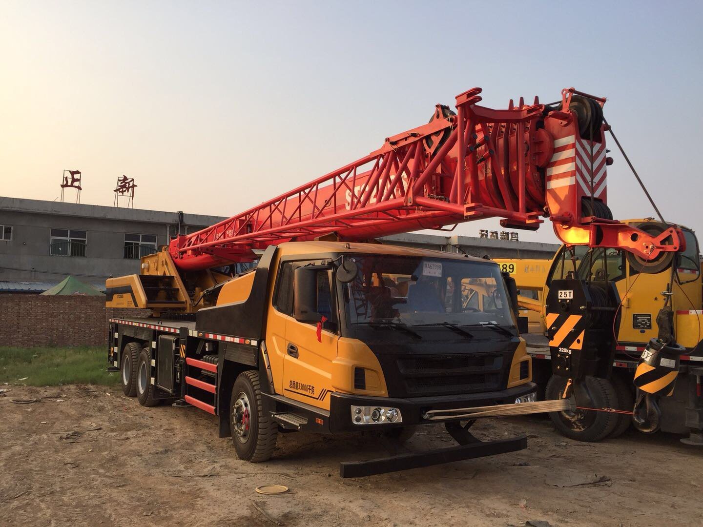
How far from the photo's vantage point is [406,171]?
20.6 ft

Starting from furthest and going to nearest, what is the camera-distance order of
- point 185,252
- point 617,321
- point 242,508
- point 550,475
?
point 185,252, point 617,321, point 550,475, point 242,508

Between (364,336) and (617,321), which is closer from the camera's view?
(364,336)

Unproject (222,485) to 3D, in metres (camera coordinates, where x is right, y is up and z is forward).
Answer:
(-1.23, -2.12, 5.48)

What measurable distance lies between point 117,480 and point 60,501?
27.0 inches

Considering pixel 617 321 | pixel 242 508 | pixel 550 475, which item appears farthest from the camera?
pixel 617 321

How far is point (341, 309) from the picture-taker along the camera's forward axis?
514 cm

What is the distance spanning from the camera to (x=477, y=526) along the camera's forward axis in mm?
4473

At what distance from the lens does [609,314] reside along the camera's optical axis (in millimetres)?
6109

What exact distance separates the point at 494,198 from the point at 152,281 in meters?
7.99

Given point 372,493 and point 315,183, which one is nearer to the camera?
point 372,493

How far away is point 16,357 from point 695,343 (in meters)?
16.2

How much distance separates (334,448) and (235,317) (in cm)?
198

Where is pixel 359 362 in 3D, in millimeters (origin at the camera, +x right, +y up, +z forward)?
(64, -846, 4902)

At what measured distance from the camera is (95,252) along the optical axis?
28672 mm

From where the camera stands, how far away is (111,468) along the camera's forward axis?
20.0 ft

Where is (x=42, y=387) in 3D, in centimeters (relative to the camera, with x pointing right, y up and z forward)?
(-623, -249, 1160)

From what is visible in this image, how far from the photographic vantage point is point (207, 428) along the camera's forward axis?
817cm

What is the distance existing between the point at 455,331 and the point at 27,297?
18.4 meters

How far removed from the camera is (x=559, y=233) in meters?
5.62

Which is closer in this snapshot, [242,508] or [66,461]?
[242,508]

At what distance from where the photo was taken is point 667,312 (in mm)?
6078

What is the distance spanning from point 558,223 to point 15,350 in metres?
17.0
